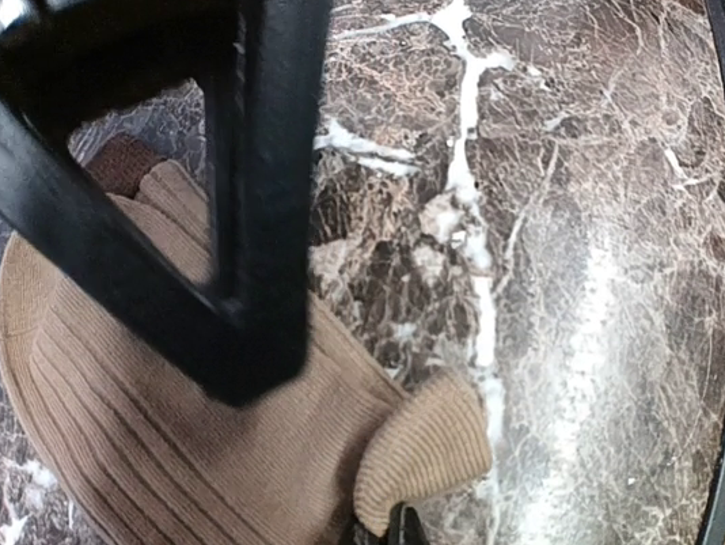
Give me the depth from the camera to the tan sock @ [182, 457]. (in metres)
0.113m.
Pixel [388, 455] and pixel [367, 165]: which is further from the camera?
Pixel [367, 165].
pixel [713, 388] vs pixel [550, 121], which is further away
Pixel [550, 121].
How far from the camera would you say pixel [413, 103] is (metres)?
0.143m.
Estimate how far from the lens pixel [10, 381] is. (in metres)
0.123m.
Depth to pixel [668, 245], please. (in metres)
0.119m.
